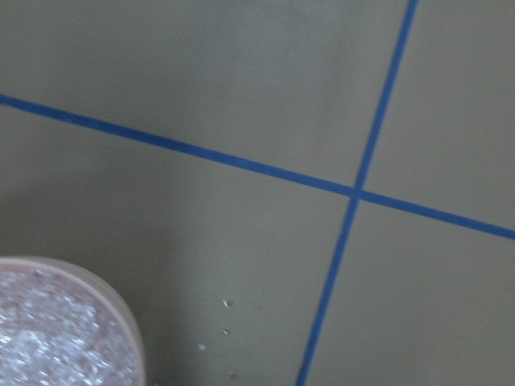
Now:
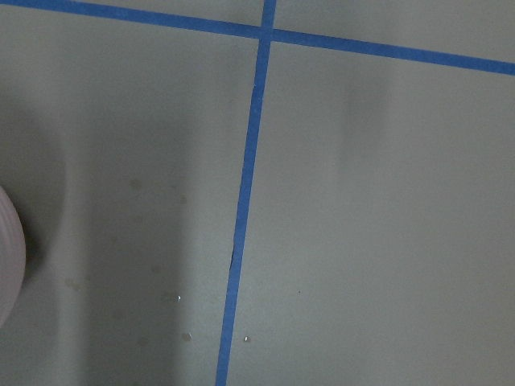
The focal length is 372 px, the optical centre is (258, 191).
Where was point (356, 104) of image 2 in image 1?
[418, 257]
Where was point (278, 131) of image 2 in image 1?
[355, 273]
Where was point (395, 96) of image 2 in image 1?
[449, 255]
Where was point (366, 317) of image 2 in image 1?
out of view
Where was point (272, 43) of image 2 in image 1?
[359, 200]
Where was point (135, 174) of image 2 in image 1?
[233, 296]
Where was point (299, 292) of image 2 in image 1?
out of view
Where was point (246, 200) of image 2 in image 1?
[321, 327]
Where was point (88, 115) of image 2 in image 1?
[202, 244]
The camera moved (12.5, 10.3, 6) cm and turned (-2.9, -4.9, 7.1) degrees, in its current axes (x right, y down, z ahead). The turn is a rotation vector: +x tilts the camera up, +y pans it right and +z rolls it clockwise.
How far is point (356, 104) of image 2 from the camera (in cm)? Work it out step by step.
Match in image 1: (418, 257)
Lens distortion: small
Corrected for the turn = (418, 257) rotated by (2.9, 4.9, -7.1) degrees = (462, 217)
Shift in y = 217 - 104 = 113 px
Pixels from centre = 217 - 191 = 26 px
Depth = (focal length * move down - pixels from centre * move ahead) / shift = (372 * 10.3 - 26 * 6) / 113 = (3831.6 - 156) / 113 = 3675.6 / 113 = 32.5 cm
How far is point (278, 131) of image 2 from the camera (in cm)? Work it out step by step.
Match in image 1: (355, 273)
Lens distortion: small
Corrected for the turn = (355, 273) rotated by (2.9, 4.9, -7.1) degrees = (397, 241)
Shift in x = 397 - 278 = 119 px
Pixels from centre = 397 - 258 = 139 px
Depth = (focal length * move right - pixels from centre * move ahead) / shift = (372 * 12.5 - 139 * 6) / 119 = (4650 - 834) / 119 = 3816 / 119 = 32.1 cm
